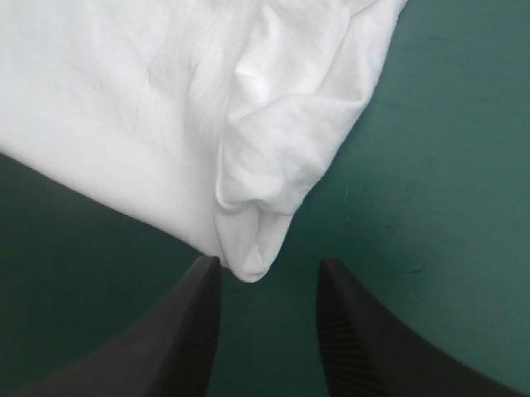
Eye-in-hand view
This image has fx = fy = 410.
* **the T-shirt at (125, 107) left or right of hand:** left
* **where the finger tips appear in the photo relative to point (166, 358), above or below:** above
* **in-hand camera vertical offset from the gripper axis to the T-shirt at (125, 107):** up 0.04 metres
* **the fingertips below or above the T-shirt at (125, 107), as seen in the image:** below
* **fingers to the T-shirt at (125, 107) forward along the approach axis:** 0.10 metres
